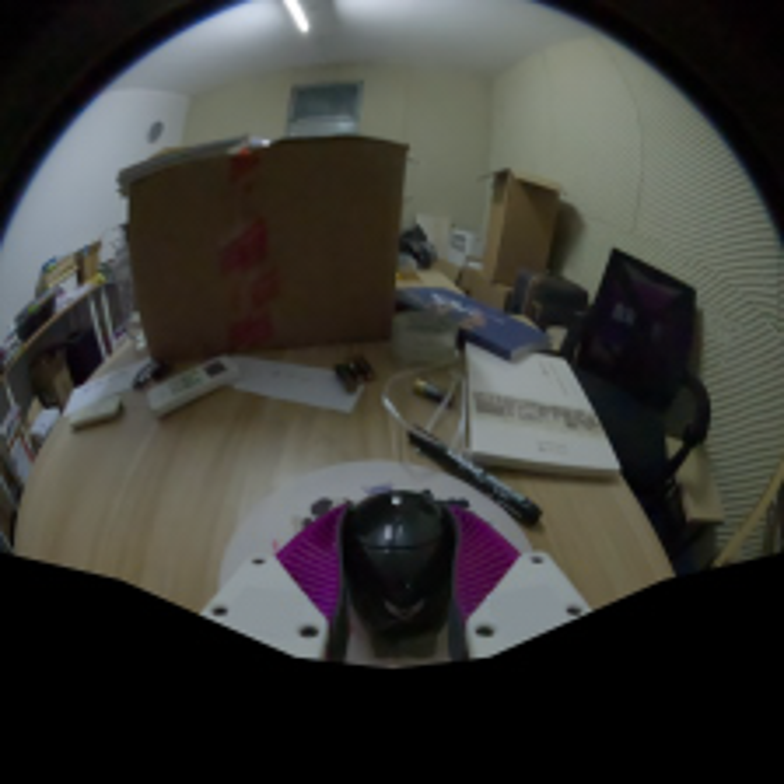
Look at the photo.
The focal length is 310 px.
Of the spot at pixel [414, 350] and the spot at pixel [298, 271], the spot at pixel [414, 350] is lower.
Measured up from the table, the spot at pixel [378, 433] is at 0.0 centimeters.
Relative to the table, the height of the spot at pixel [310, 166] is 26.7 centimeters.
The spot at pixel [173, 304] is 9.7 centimeters above the table.
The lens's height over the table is 20.9 centimeters.
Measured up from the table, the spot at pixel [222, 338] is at 3.0 centimeters.
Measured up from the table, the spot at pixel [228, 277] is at 12.3 centimeters.
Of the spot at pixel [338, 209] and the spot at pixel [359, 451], the spot at pixel [359, 451] is lower.
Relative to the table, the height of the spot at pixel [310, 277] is 11.0 centimeters.
